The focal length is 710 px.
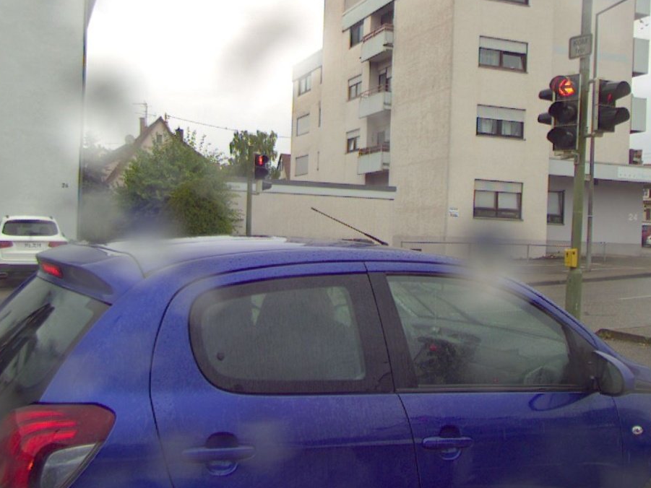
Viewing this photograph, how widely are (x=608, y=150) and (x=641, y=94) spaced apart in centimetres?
344

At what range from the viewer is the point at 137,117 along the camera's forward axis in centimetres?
6698

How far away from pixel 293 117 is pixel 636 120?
76.6 feet

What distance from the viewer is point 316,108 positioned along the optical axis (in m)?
47.5

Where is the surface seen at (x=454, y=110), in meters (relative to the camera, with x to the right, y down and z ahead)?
(5.26, -5.32, 29.79)

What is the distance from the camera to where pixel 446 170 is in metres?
29.7

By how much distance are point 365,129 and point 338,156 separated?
10.0 ft

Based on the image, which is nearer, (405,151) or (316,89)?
(405,151)

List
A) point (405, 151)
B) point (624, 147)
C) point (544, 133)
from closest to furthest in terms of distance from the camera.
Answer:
point (544, 133) → point (405, 151) → point (624, 147)

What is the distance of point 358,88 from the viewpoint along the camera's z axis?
36.4m

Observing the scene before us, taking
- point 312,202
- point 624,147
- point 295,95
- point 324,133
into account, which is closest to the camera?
point 312,202

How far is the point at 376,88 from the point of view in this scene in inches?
1349

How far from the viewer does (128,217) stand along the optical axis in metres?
18.0

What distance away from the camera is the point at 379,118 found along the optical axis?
118ft

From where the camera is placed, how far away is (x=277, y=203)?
19761 mm

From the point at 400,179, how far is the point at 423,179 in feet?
6.57

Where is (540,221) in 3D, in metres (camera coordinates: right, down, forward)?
(9.26, -0.93, 31.63)

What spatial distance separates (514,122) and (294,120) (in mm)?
22169

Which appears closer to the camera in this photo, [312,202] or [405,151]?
[312,202]

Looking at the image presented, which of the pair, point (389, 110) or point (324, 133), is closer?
point (389, 110)

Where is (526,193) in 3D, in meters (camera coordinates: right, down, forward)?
(8.59, -2.12, 31.33)

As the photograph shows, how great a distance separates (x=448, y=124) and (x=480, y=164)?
2.18 meters

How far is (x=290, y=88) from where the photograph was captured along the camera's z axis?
51.8 metres
